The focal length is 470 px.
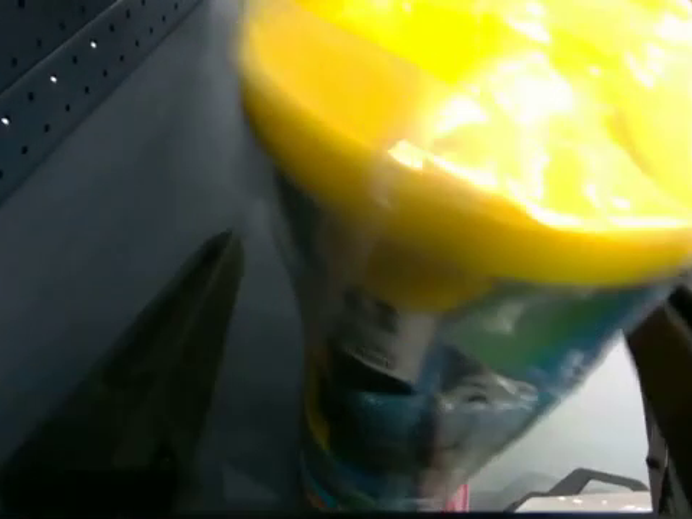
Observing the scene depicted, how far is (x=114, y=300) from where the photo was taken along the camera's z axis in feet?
0.902

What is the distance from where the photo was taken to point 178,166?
35.2 cm

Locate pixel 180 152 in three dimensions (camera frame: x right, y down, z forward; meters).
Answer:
(-0.121, -0.079, 0.363)

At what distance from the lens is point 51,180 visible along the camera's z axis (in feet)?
1.121

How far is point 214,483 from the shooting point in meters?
0.212

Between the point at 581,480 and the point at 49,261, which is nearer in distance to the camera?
the point at 49,261

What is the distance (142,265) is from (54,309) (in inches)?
1.93

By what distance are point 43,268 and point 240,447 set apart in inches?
6.54

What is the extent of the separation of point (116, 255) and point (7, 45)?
0.147 metres

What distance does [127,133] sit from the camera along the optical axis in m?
0.378

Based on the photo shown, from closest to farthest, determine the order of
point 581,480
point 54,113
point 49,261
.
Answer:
1. point 49,261
2. point 54,113
3. point 581,480

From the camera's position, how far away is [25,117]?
33.0 cm

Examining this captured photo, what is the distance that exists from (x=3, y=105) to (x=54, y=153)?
1.94 inches

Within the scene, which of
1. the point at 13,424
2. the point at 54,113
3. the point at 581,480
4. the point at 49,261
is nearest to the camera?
the point at 13,424

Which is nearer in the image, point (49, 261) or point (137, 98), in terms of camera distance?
point (49, 261)

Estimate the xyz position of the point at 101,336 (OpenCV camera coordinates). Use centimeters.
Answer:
(-12.8, 4.1, 25.9)

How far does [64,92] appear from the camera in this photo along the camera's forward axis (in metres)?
0.359

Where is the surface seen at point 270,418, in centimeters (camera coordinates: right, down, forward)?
(-3.6, 7.7, 22.9)

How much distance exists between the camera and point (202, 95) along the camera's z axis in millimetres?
413

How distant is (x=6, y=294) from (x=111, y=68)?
0.712 ft

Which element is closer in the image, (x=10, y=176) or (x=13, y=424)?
(x=13, y=424)

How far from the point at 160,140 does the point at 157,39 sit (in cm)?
14.8

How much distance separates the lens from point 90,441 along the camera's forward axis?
7.2cm
